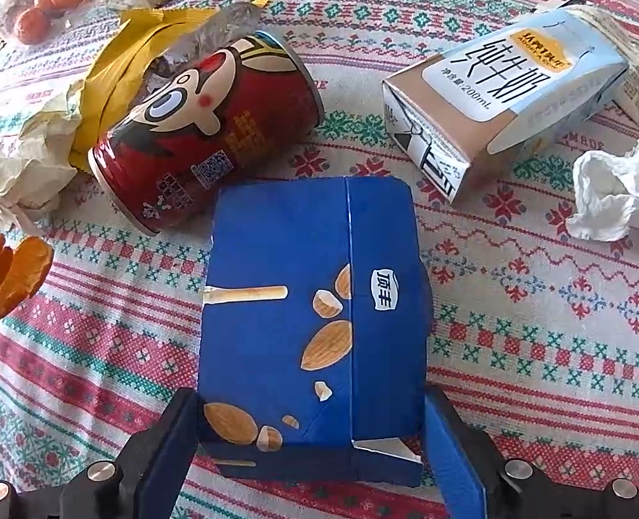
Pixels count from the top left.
* **range to point (x=346, y=409):** 9.9 cm.
* **range to point (x=455, y=197):** 13.3 cm.
* **farthest of point (x=261, y=425) and point (x=65, y=110):** Point (x=65, y=110).
* **real distance point (x=65, y=110) to point (x=261, y=425):** 17.3 cm.
* **3D distance between point (x=497, y=363) and point (x=346, y=409):** 5.8 cm.
* **camera range to point (x=627, y=368):** 11.0 cm.
* **point (x=518, y=164) camera depth:** 13.9 cm.
